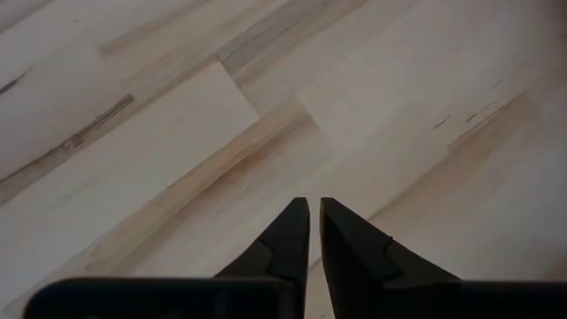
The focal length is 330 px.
* **depth reading for the point at (220, 207):** 7.8 inches.
* **camera-to-point at (492, 109) distance:** 9.1 inches.
* **depth reading for the point at (50, 78):** 6.9 inches.
* **d(the point at (191, 249), the point at (50, 78)):** 4.8 inches.
